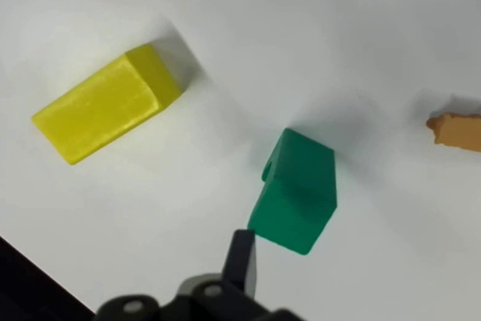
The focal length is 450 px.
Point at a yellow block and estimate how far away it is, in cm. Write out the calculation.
Pixel: (131, 90)
Endpoints: (51, 143), (165, 67)
Size in the image = sqrt((165 - 51)**2 + (143 - 67)**2) = 137 px
Actual size ~ 6.4 cm
Distance from the camera = focal length * actual size / size in the image = 450 * 6.4 / 137 = 21.0 cm
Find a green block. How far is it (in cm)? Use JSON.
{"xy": [296, 202], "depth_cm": 18.6}
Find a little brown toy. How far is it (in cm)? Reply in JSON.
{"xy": [475, 133], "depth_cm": 21.5}
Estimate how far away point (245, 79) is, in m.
0.225
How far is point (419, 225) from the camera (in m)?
0.257
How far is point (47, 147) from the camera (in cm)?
24.8
